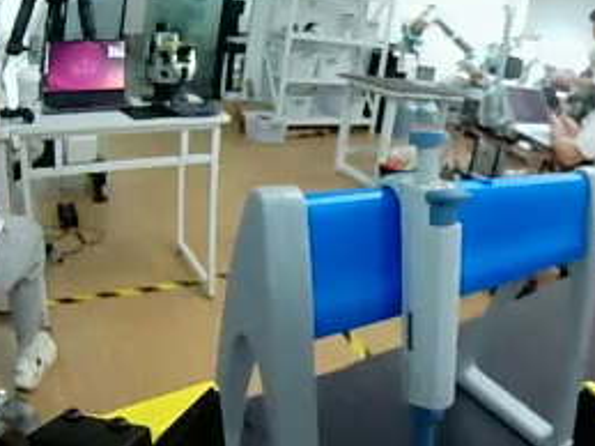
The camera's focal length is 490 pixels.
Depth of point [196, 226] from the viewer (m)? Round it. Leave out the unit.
2.62

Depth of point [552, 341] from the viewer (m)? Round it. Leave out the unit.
0.58

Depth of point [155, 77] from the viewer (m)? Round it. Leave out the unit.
1.91

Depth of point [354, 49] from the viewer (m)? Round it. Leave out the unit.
4.86

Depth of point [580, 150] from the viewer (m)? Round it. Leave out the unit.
1.78

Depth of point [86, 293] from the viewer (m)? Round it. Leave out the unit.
1.93

